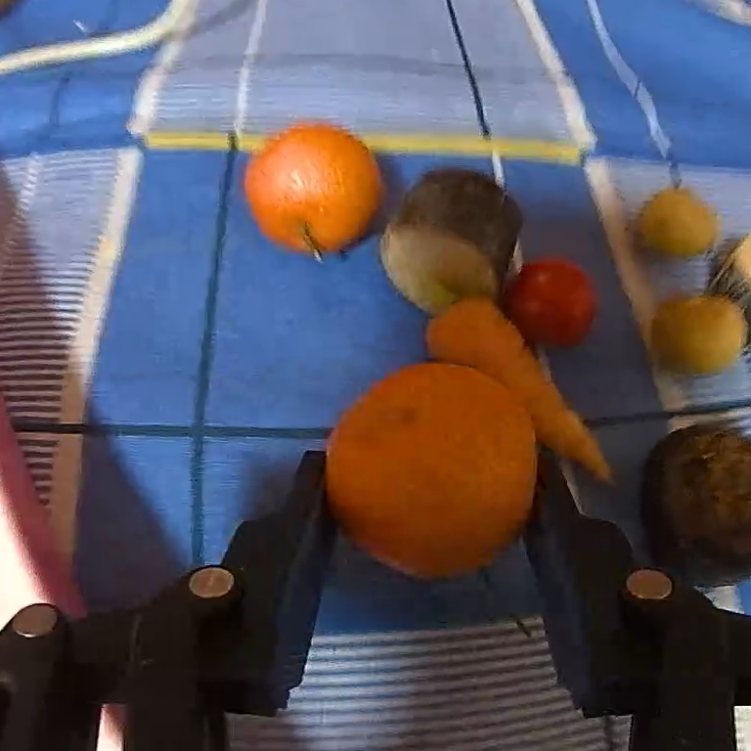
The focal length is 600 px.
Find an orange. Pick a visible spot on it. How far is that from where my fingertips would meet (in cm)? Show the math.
Where the fingertips would meet: pixel (425, 465), depth ≈ 13.1 cm
Orange: pixel (428, 482), depth ≈ 9.9 cm
Forward = object depth − fingertip depth = 9.9 − 13.1 = -3.2 cm
Right of the fingertips ≈ 0.1 cm
Down from the fingertips ≈ -0.5 cm
Distance = √(forward² + right² + down²) = √((-3.2)² + 0.1² + (-0.5)²) = 3.2 cm
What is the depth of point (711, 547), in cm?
12.4
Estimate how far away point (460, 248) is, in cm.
15.2
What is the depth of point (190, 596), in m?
0.070
